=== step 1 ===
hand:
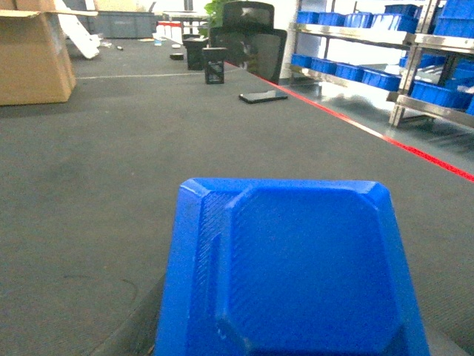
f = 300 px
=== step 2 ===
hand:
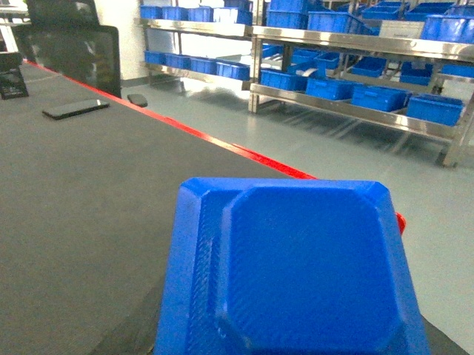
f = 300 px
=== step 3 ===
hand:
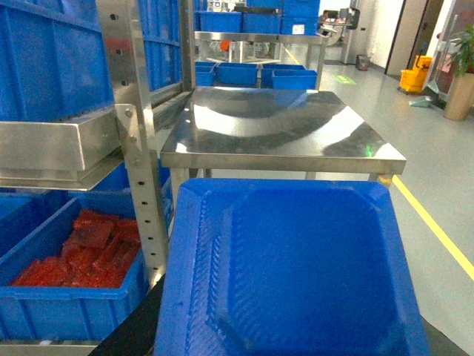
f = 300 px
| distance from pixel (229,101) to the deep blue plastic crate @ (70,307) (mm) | 755 |
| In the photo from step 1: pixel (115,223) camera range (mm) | 443 |
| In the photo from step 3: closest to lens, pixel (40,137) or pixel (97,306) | pixel (40,137) |
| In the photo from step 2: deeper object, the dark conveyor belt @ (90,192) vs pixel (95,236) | dark conveyor belt @ (90,192) |
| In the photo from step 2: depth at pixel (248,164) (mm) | 610 |
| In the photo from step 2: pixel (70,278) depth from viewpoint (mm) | 341 |
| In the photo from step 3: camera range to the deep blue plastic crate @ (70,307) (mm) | 677 |
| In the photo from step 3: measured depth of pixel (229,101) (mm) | 1030 |
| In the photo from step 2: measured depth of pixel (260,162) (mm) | 631 |
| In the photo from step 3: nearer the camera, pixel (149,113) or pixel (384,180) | pixel (149,113) |
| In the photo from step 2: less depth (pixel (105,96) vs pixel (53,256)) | pixel (53,256) |
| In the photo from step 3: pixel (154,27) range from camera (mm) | 899 |
